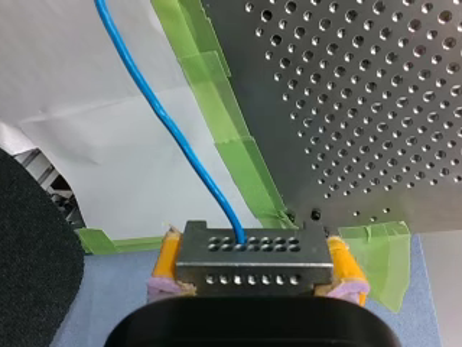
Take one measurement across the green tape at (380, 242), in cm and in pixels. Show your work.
True size ≈ 8.2 cm
Edge pixels: (373, 224), (383, 304)
Apparent size = √((383 - 373)² + (304 - 224)²) = 81 px
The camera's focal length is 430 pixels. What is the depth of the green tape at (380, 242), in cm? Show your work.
Depth = focal length · true size / apparent size = 430 · 8.2 / 81 = 43.5 cm
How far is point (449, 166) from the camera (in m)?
0.386
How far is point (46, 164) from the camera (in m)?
0.591
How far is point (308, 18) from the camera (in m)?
0.327
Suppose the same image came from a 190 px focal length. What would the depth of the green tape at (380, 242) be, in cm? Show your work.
Depth = focal length · true size / apparent size = 190 · 8.2 / 81 = 19.2 cm
